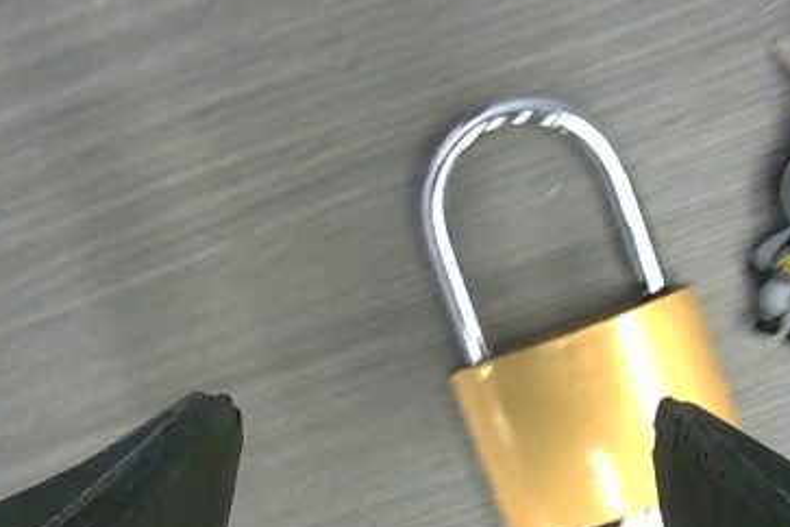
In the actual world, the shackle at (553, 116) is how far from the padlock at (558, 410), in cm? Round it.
Around 7 cm.
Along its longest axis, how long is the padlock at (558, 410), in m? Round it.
It's 0.11 m long.
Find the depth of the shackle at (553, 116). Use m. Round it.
It's roughly 0.22 m from the lens.
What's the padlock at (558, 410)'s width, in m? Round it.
Roughly 0.05 m.
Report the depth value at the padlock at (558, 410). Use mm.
Looks like 215 mm.
